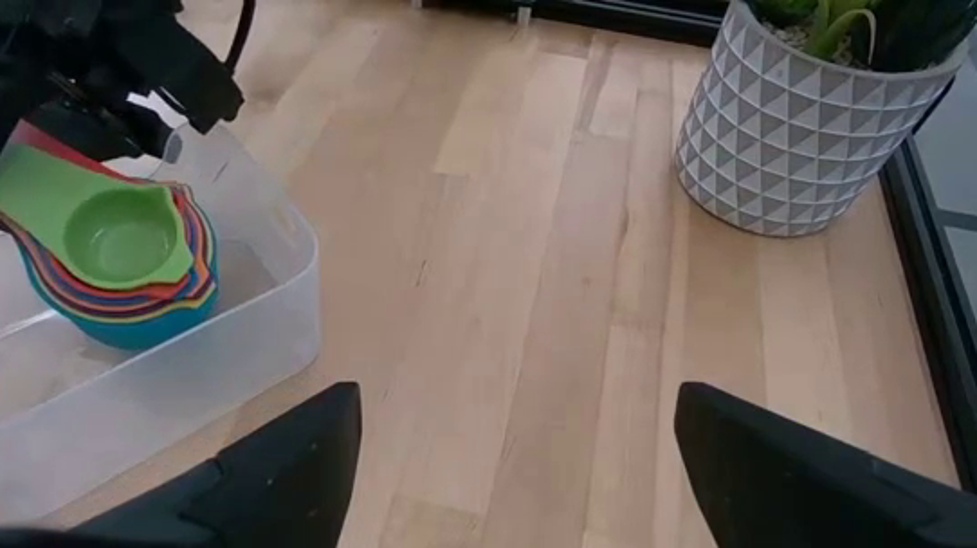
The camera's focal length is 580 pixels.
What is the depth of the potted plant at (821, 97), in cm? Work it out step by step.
Real size: about 12.4 cm
Edge pixels: (713, 55), (910, 132)
Size in the image = sqrt((910 - 713)^2 + (132 - 55)^2) = 212 px
Distance = focal length * real size / size in the image = 580 * 12.4 / 212 = 33.9 cm
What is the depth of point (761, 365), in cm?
34.6
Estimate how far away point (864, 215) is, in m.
0.430
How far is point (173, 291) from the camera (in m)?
0.287
